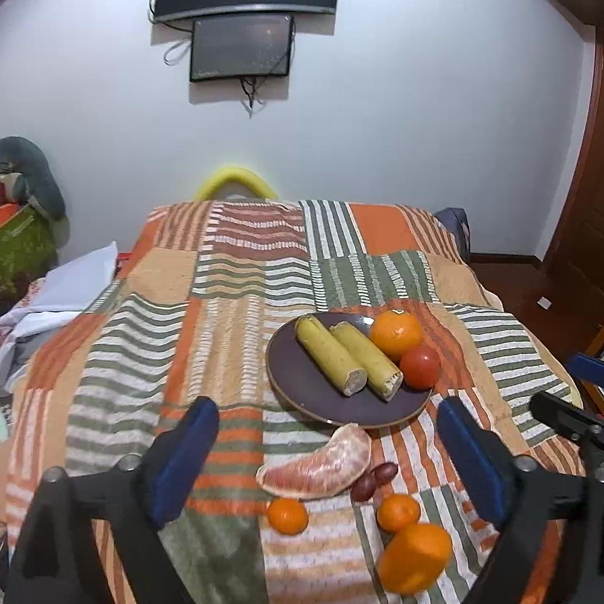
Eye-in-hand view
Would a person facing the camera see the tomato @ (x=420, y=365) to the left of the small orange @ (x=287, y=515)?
yes

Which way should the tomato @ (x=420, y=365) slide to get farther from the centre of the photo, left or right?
right

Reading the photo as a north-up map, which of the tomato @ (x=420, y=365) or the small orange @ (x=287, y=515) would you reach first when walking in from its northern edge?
the tomato

